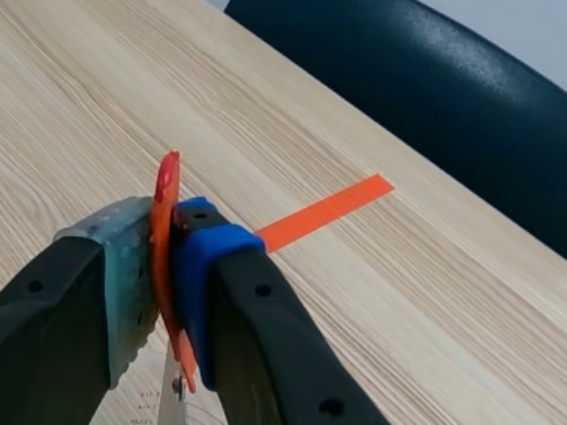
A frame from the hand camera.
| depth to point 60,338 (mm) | 83 |
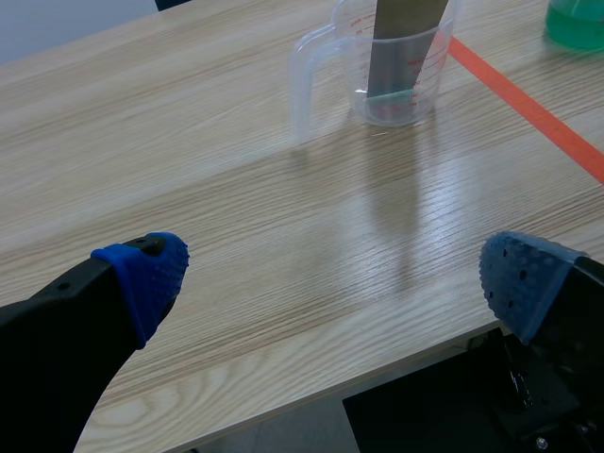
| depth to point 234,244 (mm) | 283 |
